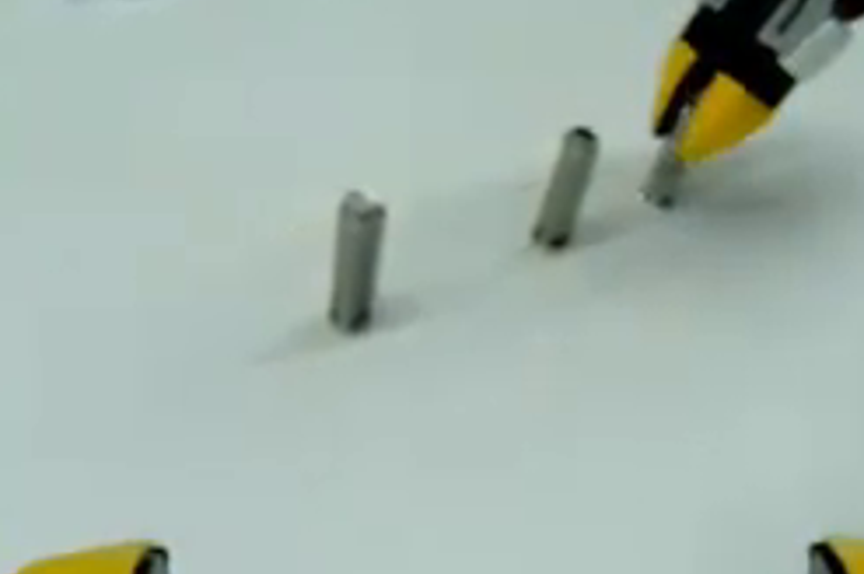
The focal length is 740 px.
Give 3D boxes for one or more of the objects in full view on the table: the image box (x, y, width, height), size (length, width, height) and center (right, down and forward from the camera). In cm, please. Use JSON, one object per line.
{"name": "silver metal cylinder", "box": [329, 192, 56, 140], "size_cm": [1.5, 0.7, 5.5], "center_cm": [-2.6, -0.4, 25.2]}

